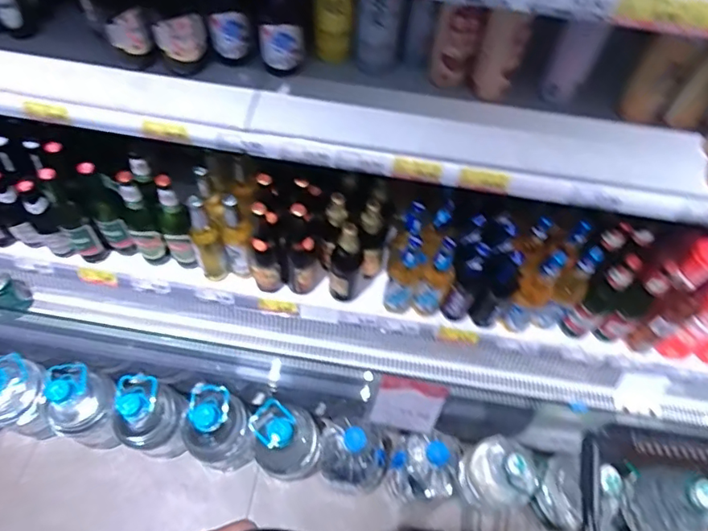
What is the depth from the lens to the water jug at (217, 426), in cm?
135.5
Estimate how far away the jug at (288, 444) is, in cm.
134.9
